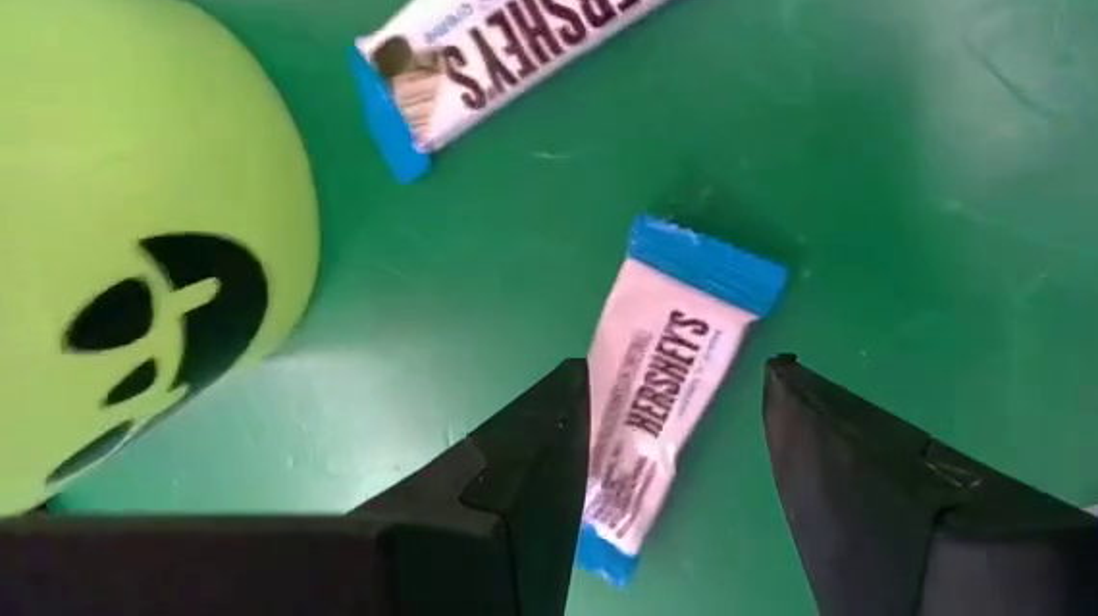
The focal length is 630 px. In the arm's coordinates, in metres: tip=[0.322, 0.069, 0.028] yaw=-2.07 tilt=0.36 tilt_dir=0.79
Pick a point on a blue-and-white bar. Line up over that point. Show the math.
Blue-and-white bar: at (692, 316)
Where the gripper would land: (710, 337)
Offset right in the image ≈ -0.004 m
Offset up in the image ≈ 0.005 m
Image right, in the arm's axes = (cos(yaw), sin(yaw)) = (cos(-2.07), sin(-2.07)) = (-0.479, -0.878)
Image up, in the arm's axes = (-sin(yaw), cos(yaw)) = (0.878, -0.479)
Move = offset right × image right + offset up × image up = -0.004 × (-0.479, -0.878) + 0.005 × (0.878, -0.479) = (0.006, 0.001) m
New position = tip + move = (0.322, 0.069) + (0.006, 0.001) = (0.328, 0.070) m
Distance to move = √(0.006² + 0.001²) = 0.006 m
Lined up to begin with (within 0.02 m)? 0.006 < 0.02, so yes
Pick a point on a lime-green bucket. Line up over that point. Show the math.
Lime-green bucket: at (137, 212)
Where the gripper would land: (710, 337)
Offset right in the image ≈ -0.101 m
Offset up in the image ≈ 0.029 m
Image right, in the arm's axes = (cos(yaw), sin(yaw)) = (cos(-2.07), sin(-2.07)) = (-0.479, -0.878)
Image up, in the arm's axes = (-sin(yaw), cos(yaw)) = (0.878, -0.479)
Move = offset right × image right + offset up × image up = -0.101 × (-0.479, -0.878) + 0.029 × (0.878, -0.479) = (0.074, 0.075) m
New position = tip + move = (0.322, 0.069) + (0.074, 0.075) = (0.396, 0.144) m
Distance to move = √(0.074² + 0.075²) = 0.105 m
Lined up to begin with (within 0.02 m)? 0.105 ≥ 0.02, so no
